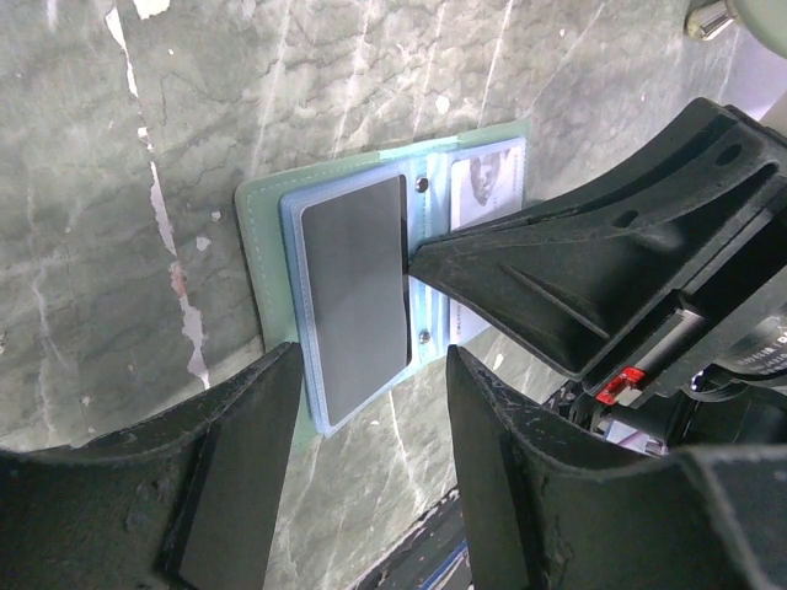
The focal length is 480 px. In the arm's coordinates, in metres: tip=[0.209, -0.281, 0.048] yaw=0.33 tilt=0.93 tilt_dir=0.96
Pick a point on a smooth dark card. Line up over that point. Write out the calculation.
Smooth dark card: at (354, 289)
Where the gripper would land: (325, 327)
Error right in the picture ≈ 0.014 m
Error up in the picture ≈ 0.010 m
Picture right, in the arm's axes = (cos(yaw), sin(yaw)) = (cos(0.33), sin(0.33)) = (0.946, 0.324)
Picture up, in the arm's axes = (-sin(yaw), cos(yaw)) = (-0.324, 0.946)
Move = error right × picture right + error up × picture up = 0.014 × (0.946, 0.324) + 0.010 × (-0.324, 0.946) = (0.010, 0.014) m
Target = tip + move = (0.209, -0.281) + (0.010, 0.014) = (0.219, -0.267) m
Length of the move = √(0.010² + 0.014²) = 0.017 m
Lined up before moving (within 0.02 m)? 0.017 < 0.02, so yes
